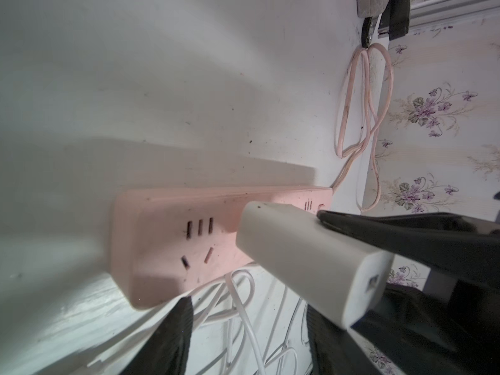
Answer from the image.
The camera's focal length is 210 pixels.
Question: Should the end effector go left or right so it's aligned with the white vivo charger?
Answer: That's right.

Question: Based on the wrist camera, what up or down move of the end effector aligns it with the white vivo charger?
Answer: It's 1.2 inches up.

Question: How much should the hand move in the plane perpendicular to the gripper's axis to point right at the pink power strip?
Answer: Needs 1.3 inches to the left and 1.3 inches up to point at the pink power strip.

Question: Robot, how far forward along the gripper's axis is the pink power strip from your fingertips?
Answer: 0.4 inches from the fingertips.

